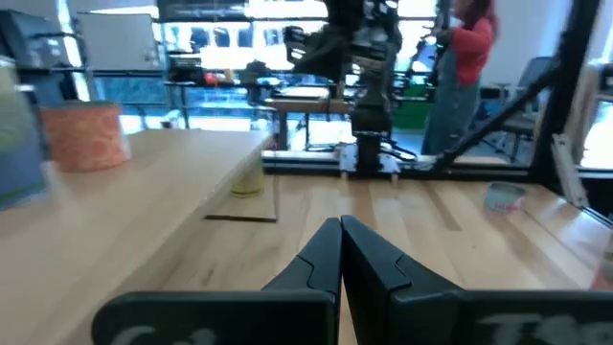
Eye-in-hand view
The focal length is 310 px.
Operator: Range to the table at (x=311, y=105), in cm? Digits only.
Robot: 186.9
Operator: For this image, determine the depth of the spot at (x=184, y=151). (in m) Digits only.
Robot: 0.345
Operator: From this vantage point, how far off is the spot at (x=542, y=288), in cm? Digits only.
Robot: 36.2
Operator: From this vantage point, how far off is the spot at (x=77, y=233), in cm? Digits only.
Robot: 18.3
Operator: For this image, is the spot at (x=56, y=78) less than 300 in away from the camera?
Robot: yes
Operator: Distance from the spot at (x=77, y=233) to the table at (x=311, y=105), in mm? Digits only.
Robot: 1753
